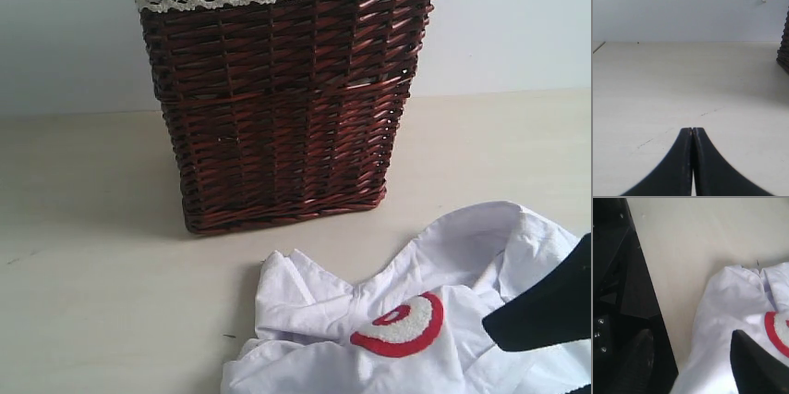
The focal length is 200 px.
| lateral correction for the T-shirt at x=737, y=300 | right |
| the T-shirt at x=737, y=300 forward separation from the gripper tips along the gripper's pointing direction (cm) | 19.9 |
